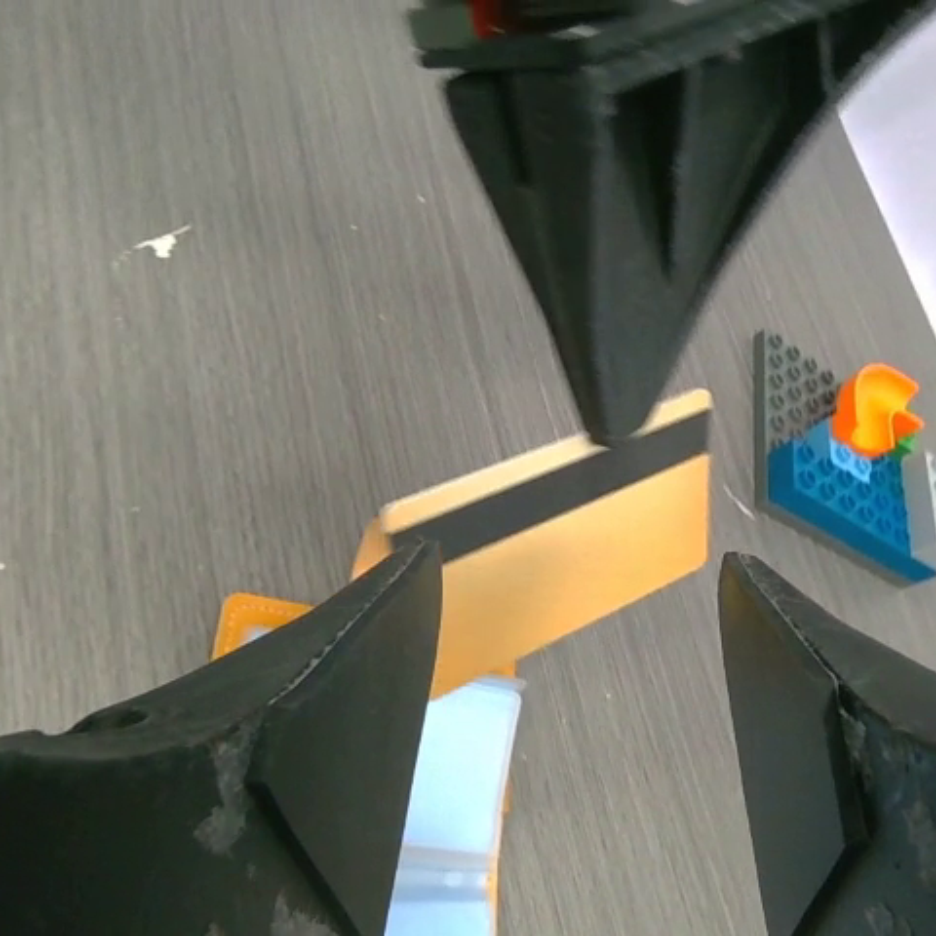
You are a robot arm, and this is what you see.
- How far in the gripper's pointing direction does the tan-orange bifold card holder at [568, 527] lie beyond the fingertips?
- Approximately 0.029 m
